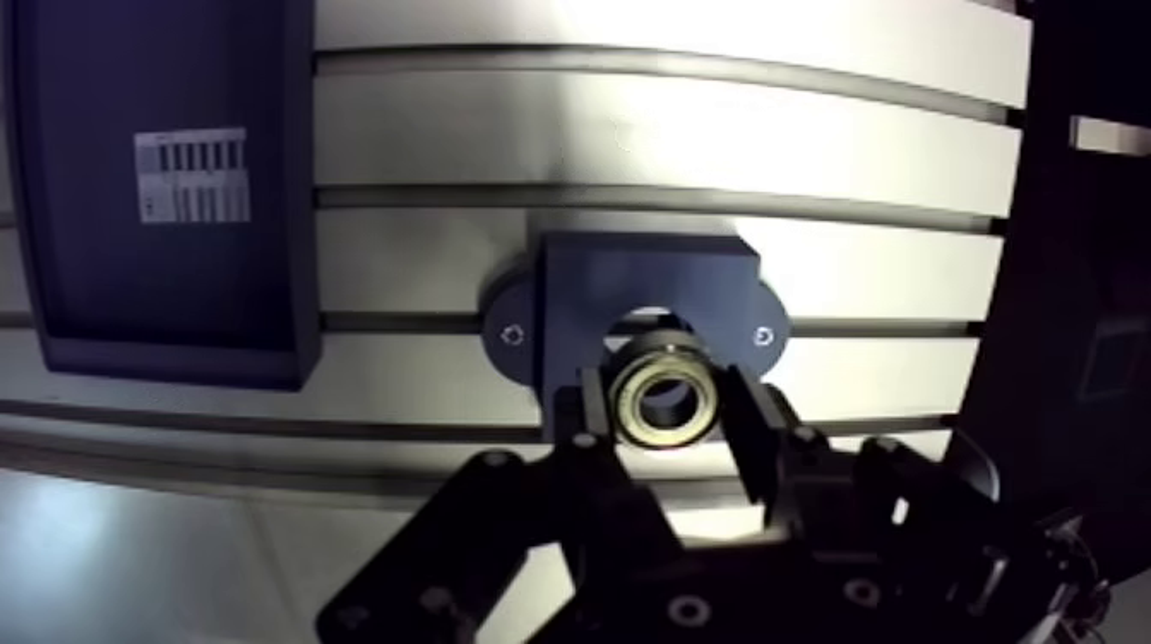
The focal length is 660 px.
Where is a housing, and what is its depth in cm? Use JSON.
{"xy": [583, 283], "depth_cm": 22.0}
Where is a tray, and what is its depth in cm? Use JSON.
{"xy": [103, 274], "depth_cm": 22.7}
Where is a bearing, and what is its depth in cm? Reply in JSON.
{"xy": [665, 398], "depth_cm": 18.1}
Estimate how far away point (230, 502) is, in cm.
26.8
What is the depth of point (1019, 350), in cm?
134.9
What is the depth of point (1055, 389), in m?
1.412
